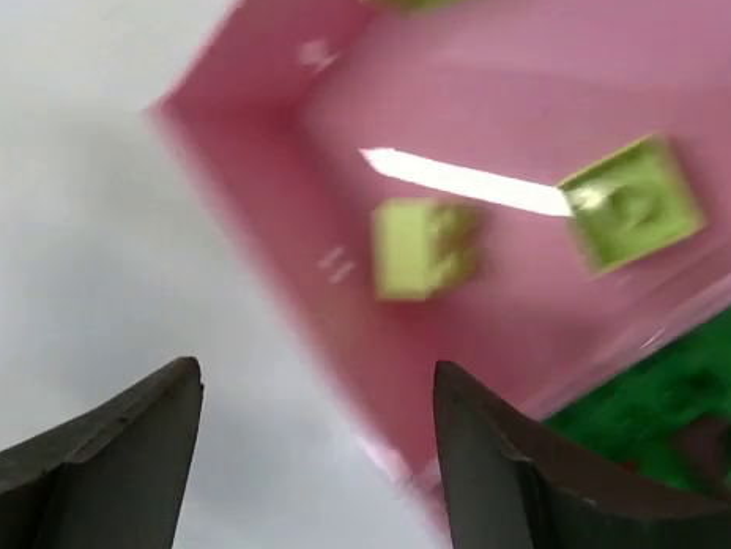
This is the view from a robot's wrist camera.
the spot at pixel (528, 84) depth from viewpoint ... 217 mm
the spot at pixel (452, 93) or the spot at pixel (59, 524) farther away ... the spot at pixel (452, 93)
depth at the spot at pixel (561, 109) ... 213 mm
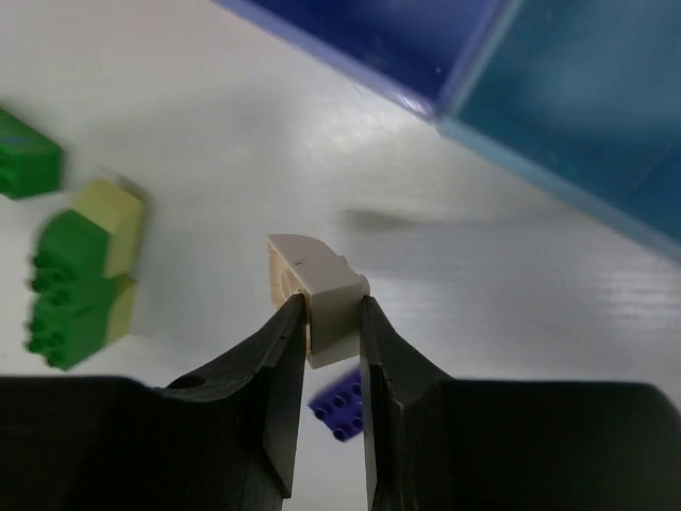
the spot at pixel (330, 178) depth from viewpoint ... 201 mm
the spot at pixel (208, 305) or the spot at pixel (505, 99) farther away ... the spot at pixel (208, 305)
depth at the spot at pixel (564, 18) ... 147 mm
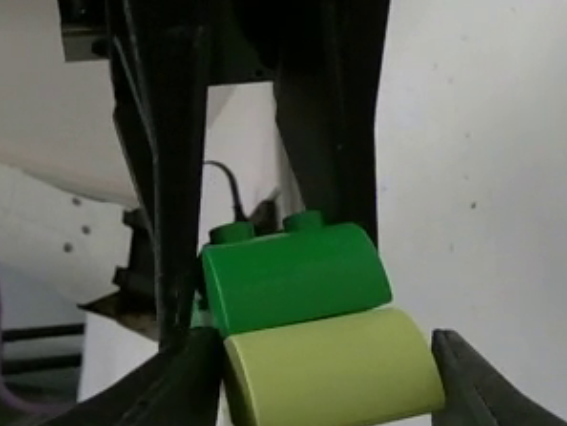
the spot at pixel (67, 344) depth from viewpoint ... 1657 mm
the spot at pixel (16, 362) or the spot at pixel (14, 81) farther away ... the spot at pixel (16, 362)
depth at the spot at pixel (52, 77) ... 805 mm
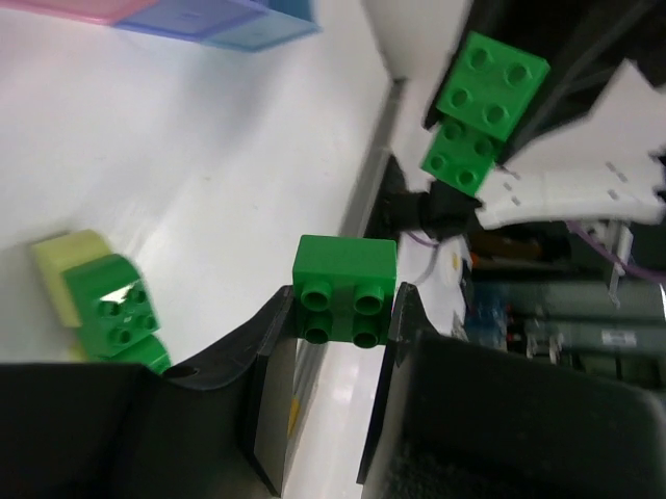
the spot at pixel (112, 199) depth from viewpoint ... 262 mm
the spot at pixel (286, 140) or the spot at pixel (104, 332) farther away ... the spot at pixel (286, 140)
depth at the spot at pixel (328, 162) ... 502 mm
